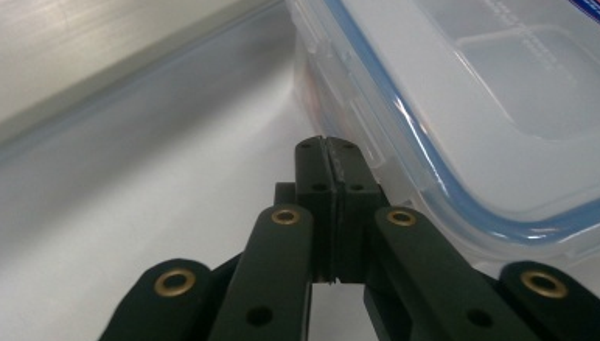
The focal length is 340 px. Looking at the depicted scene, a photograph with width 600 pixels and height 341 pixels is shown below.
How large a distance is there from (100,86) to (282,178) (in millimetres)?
92

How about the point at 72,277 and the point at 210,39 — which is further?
the point at 210,39

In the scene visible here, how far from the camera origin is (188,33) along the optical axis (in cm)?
17.0

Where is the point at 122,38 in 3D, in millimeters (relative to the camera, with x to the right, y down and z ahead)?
(-82, -61, 156)

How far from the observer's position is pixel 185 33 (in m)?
0.17

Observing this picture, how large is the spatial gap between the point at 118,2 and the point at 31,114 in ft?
0.23

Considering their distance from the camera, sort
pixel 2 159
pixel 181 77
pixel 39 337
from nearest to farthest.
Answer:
pixel 39 337, pixel 2 159, pixel 181 77

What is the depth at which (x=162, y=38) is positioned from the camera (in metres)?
0.16

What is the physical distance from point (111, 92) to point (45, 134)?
0.107 ft

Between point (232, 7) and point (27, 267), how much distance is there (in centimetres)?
14.8

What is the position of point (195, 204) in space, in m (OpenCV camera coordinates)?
(-0.042, 0.014, 0.136)

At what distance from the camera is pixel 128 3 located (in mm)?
168

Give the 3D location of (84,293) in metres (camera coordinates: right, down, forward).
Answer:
(-0.074, 0.042, 0.116)

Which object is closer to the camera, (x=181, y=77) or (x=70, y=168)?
(x=70, y=168)

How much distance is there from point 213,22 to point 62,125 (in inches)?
3.43

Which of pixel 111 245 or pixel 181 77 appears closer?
pixel 111 245

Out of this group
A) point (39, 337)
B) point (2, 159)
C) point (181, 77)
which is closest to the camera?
point (39, 337)

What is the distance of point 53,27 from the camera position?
15.5 cm

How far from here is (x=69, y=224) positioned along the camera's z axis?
4.99 inches

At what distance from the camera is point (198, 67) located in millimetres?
172

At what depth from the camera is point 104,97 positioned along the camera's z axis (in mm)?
157

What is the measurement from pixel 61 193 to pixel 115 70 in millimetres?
59

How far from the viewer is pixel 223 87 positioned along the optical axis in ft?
0.55
